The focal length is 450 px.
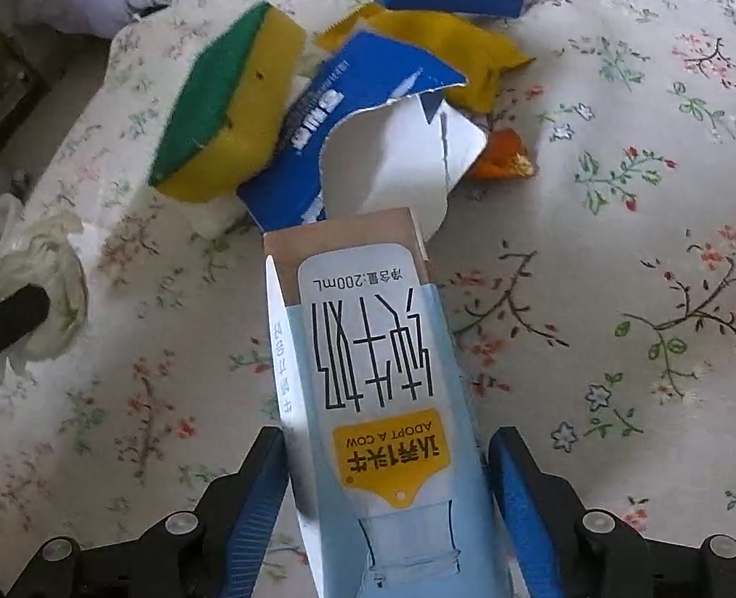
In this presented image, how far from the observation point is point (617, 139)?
16.8 centimetres

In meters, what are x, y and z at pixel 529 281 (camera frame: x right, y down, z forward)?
(0.058, -0.007, 0.155)

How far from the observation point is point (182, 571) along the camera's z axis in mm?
63

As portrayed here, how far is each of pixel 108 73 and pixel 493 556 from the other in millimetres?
500

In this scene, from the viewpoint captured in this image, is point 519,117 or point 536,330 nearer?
point 536,330

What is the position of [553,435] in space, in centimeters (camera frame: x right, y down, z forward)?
(6.0, 4.4, 13.2)

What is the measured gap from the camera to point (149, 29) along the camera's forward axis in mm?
363

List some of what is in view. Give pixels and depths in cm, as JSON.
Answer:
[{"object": "yellow wrapper", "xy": [453, 44], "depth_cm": 20.5}, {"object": "torn blue box", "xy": [358, 123], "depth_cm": 14.8}, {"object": "light-blue milk carton", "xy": [388, 415], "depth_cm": 10.6}]

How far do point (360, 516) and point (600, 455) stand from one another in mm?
83

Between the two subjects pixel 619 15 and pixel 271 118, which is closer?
pixel 271 118

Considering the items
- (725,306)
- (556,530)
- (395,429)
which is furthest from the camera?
(725,306)

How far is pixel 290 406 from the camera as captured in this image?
0.112 meters

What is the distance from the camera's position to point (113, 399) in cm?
19.0

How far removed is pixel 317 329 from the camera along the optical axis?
115 millimetres

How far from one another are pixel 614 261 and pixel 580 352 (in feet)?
0.128

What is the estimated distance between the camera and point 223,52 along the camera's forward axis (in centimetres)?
16.8

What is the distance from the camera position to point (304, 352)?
11.3cm

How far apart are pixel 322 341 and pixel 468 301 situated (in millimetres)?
67
